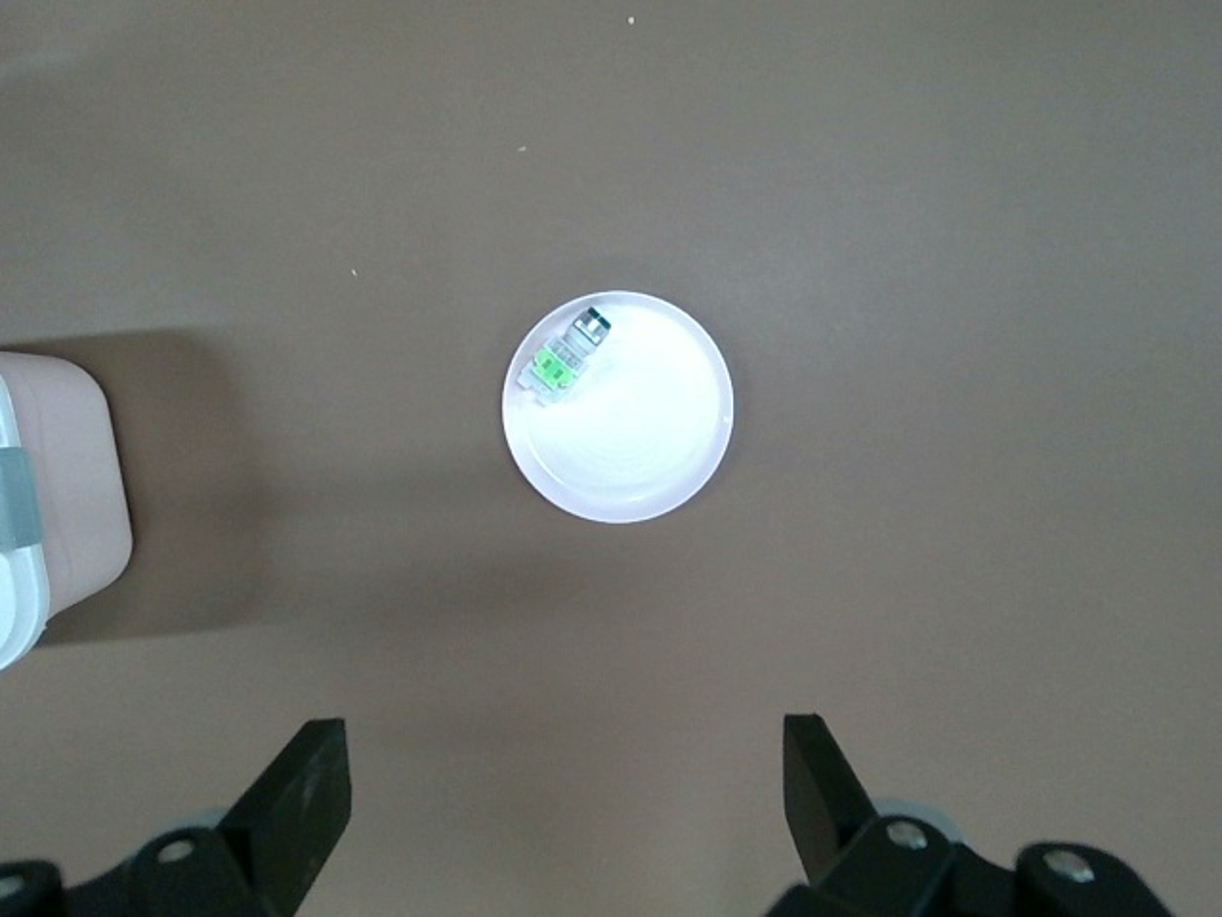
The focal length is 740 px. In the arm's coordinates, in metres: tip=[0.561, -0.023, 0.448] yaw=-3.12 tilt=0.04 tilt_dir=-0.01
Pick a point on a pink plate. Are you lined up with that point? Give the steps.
Pink plate: pixel (642, 447)
Going straight down, the gripper lands at: (618, 471)
Gap right in the picture ≈ 0.019 m
Gap up in the picture ≈ 0.020 m
Picture right, in the arm's axes = (cos(yaw), sin(yaw)) = (cos(-3.12), sin(-3.12)) = (-1.000, -0.022)
Picture up, in the arm's axes = (-sin(yaw), cos(yaw)) = (0.022, -1.000)
Move = gap right * picture right + gap up * picture up = 0.019 * (-1.000, -0.022) + 0.020 * (0.022, -1.000) = (-0.019, -0.020) m
Target = tip + move = (0.561, -0.023) + (-0.019, -0.020) = (0.542, -0.043) m
Length of the move = sqrt((-0.019)^2 + (-0.020)^2) = 0.028 m
Lined up (within 0.02 m)? 0.028 >= 0.02, so no
